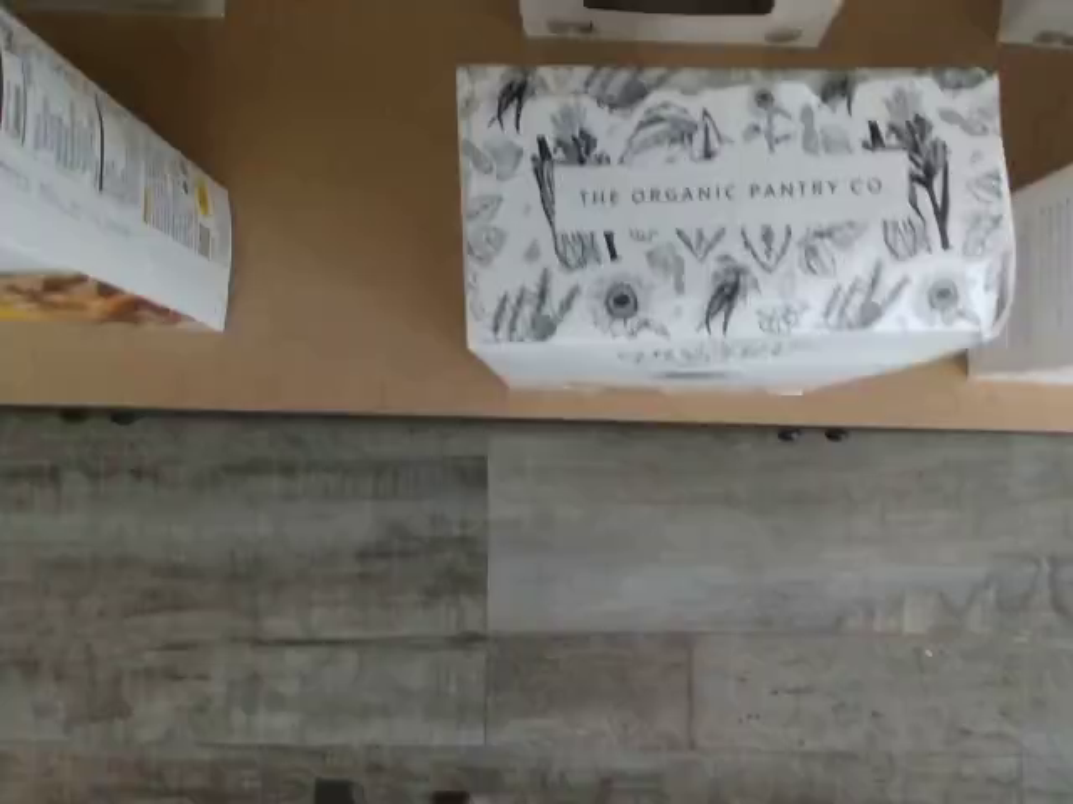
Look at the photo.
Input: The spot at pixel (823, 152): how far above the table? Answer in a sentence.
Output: Its height is 0.190 meters.
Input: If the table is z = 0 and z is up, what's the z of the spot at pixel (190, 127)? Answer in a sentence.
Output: Its height is 0.000 meters.
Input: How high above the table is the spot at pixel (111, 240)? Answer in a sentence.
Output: Its height is 0.110 meters.
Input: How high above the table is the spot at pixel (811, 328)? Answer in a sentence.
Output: Its height is 0.182 meters.
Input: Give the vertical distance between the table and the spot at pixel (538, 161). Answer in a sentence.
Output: Its height is 0.185 meters.
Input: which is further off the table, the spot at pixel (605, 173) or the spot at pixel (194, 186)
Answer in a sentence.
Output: It's the spot at pixel (605, 173).
